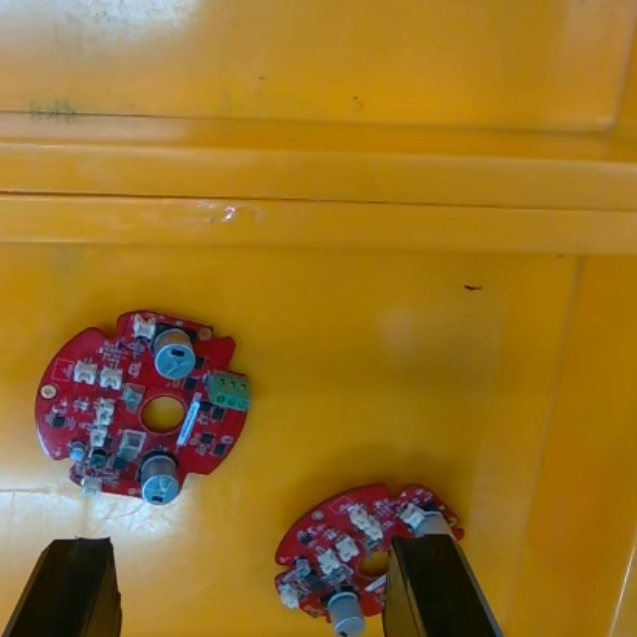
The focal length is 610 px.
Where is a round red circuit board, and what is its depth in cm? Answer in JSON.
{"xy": [93, 402], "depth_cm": 26.0}
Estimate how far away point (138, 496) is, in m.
0.283
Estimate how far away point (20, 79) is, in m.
0.233
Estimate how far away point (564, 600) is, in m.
0.278
